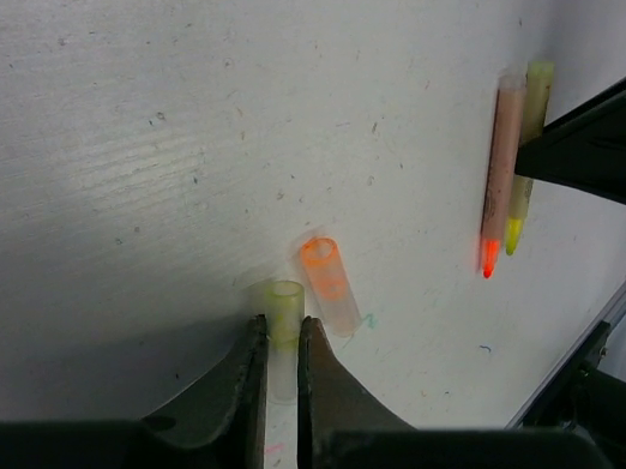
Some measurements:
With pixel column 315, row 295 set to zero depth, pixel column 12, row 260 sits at -3 in.
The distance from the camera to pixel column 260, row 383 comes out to 4 in.
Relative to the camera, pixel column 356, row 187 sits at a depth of 6 in.
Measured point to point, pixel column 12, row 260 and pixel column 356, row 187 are 4 in apart.
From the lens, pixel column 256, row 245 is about 6 in away.
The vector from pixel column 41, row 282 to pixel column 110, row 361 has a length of 1 in.
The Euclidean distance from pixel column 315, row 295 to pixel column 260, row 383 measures 2 in.
